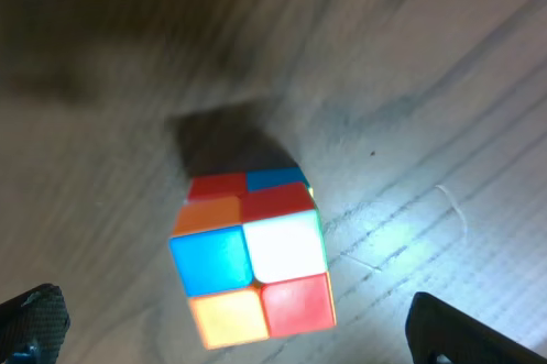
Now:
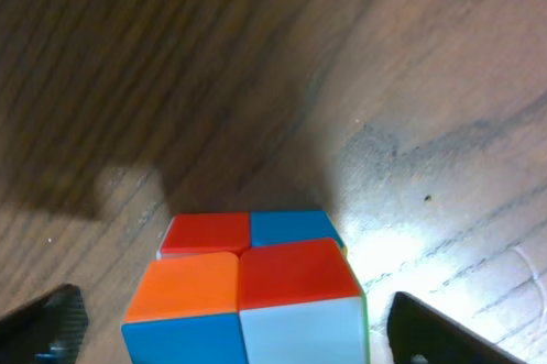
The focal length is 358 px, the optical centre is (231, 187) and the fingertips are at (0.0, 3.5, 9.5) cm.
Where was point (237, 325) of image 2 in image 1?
[242, 233]
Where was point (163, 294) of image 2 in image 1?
[194, 223]
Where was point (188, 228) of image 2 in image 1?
[205, 184]
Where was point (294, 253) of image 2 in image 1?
[276, 193]
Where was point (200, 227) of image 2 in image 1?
[213, 182]
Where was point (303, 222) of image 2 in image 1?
[281, 175]
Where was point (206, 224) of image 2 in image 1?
[216, 182]
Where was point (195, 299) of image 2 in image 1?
[215, 223]
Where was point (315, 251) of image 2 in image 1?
[289, 189]
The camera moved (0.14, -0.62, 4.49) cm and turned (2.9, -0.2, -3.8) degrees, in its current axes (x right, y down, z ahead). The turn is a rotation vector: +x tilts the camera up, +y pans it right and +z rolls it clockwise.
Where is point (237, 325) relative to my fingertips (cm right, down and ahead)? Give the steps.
Match in image 1: (242, 233)
Lens distortion: small
With the camera's turn undone = (242, 233) rotated by (-2.9, 0.2, 3.8) degrees = (240, 252)
Parallax in y = 252 - 325 = -73 px
Pixels from centre = 252 - 187 = 65 px
Depth = (focal length * move down - pixels from centre * move ahead) / parallax = (358 * (-0.62) - 65 * 4.49) / (-73) = (-221.96 - 291.85) / (-73) = -513.81 / (-73) = 7.0 cm
Right of the camera = (x - centre x) * depth / focal length = (237 - 231) * 7.0 / 358 = 0.1 cm
Down from the camera = (y - centre y) * depth / focal length = (325 - 187) * 7.0 / 358 = 2.7 cm
From the fingertips = (right, down, depth) - fingertips = (0.1, 2.7, 7.0) - (0.0, 3.5, 9.5) = (0.1, -0.8, -2.5) cm
Would the fingertips close on that exact spot? maybe
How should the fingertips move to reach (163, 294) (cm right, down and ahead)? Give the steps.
Match in image 1: (194, 223)
Lens distortion: small
With the camera's turn undone = (194, 223) rotated by (-2.9, 0.2, 3.8) degrees = (192, 239)
Parallax in y = 239 - 294 = -55 px
Pixels from centre = 239 - 187 = 52 px
Depth = (focal length * move down - pixels from centre * move ahead) / parallax = (358 * (-0.62) - 52 * 4.49) / (-55) = (-221.96 - 233.48) / (-55) = -455.44 / (-55) = 8.3 cm
Right of the camera = (x - centre x) * depth / focal length = (163 - 231) * 8.3 / 358 = -1.6 cm
Down from the camera = (y - centre y) * depth / focal length = (294 - 187) * 8.3 / 358 = 2.5 cm
From the fingertips = (right, down, depth) - fingertips = (-1.6, 2.5, 8.3) - (0.0, 3.5, 9.5) = (-1.6, -1.0, -1.2) cm
Would the fingertips close on that exact spot? maybe
